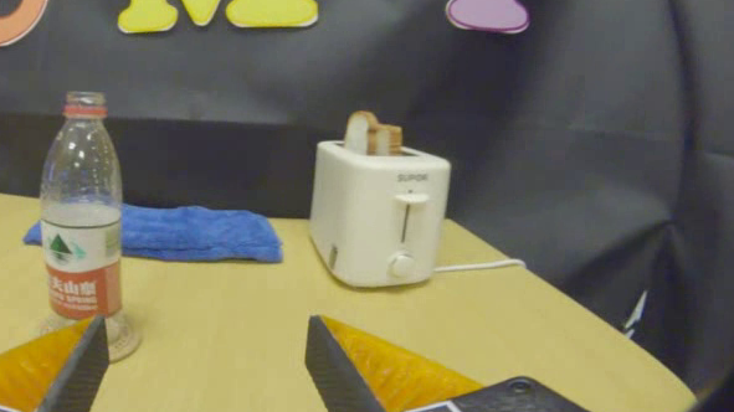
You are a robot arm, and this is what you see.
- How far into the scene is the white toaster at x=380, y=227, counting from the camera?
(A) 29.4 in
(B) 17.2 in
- (B) 17.2 in
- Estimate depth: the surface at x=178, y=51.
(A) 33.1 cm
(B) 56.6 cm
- (B) 56.6 cm
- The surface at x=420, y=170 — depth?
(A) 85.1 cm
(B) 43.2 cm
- (B) 43.2 cm
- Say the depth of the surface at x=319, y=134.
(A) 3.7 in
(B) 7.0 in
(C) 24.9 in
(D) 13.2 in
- (C) 24.9 in
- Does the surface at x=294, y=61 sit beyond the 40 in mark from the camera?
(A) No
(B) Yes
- (A) No
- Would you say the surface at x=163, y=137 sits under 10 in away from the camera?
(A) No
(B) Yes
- (A) No
